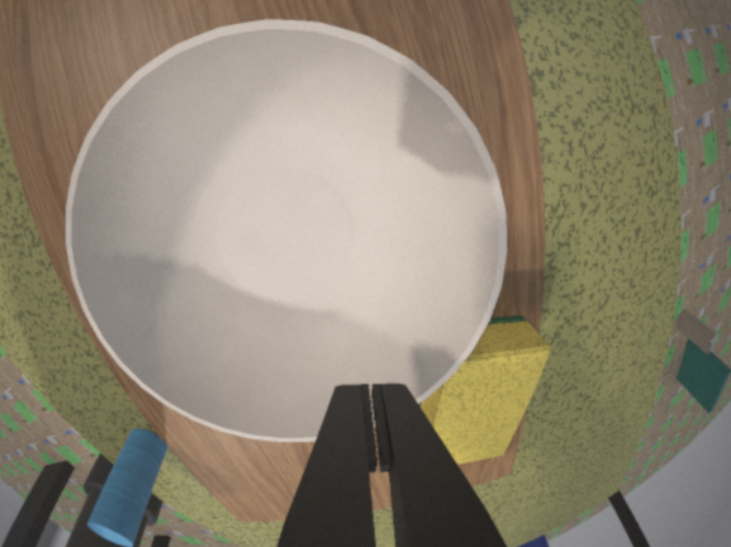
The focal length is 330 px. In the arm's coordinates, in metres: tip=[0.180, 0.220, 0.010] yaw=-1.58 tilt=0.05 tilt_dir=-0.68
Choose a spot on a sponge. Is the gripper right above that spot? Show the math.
Sponge: pixel (489, 390)
Going straight down, the gripper lands at: (349, 273)
Error right in the image ~ 0.071 m
Error up in the image ~ -0.053 m
Image right, in the arm's axes = (cos(yaw), sin(yaw)) = (cos(-1.58), sin(-1.58)) = (-0.009, -1.000)
Image up, in the arm's axes = (-sin(yaw), cos(yaw)) = (1.000, -0.009)
Move = error right * image right + error up * image up = 0.071 * (-0.009, -1.000) + (-0.053) * (1.000, -0.009) = (-0.054, -0.071) m
Target = tip + move = (0.180, 0.220) + (-0.054, -0.071) = (0.126, 0.149) m
Distance to move = sqrt((-0.054)**2 + (-0.071)**2) = 0.089 m
Lined up (within 0.02 m)? 0.089 >= 0.02, so no
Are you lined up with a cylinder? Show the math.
Cylinder: pixel (128, 488)
Going straight down, the gripper lands at: (349, 273)
Error right in the image ~ -0.146 m
Error up in the image ~ -0.130 m
Image right, in the arm's axes = (cos(yaw), sin(yaw)) = (cos(-1.58), sin(-1.58)) = (-0.009, -1.000)
Image up, in the arm's axes = (-sin(yaw), cos(yaw)) = (1.000, -0.009)
Move = error right * image right + error up * image up = -0.146 * (-0.009, -1.000) + (-0.130) * (1.000, -0.009) = (-0.129, 0.147) m
Target = tip + move = (0.180, 0.220) + (-0.129, 0.147) = (0.051, 0.367) m
Distance to move = sqrt((-0.129)**2 + 0.147**2) = 0.196 m
Lined up (within 0.02 m)? 0.196 >= 0.02, so no
